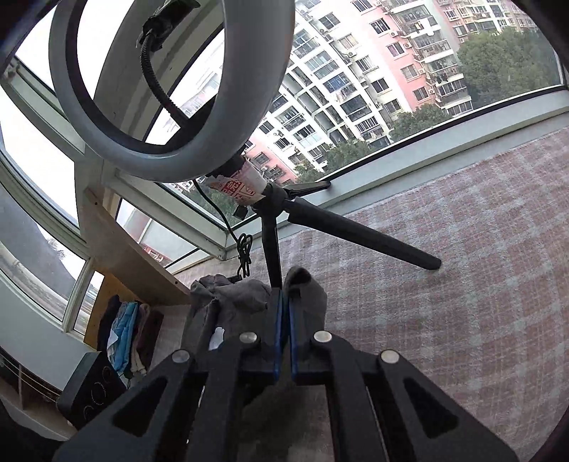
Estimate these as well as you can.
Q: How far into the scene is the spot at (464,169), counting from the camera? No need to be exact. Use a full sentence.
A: The spot at (464,169) lies at roughly 15 centimeters from the camera.
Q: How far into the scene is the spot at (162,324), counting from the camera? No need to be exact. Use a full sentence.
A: The spot at (162,324) lies at roughly 53 centimeters from the camera.
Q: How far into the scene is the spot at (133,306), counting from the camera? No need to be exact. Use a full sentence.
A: The spot at (133,306) lies at roughly 55 centimeters from the camera.
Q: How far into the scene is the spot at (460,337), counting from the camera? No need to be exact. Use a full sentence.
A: The spot at (460,337) lies at roughly 10 centimeters from the camera.
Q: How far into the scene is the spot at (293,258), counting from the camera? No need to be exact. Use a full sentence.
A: The spot at (293,258) lies at roughly 27 centimeters from the camera.
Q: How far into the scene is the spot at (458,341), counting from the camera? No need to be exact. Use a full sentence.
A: The spot at (458,341) lies at roughly 10 centimeters from the camera.
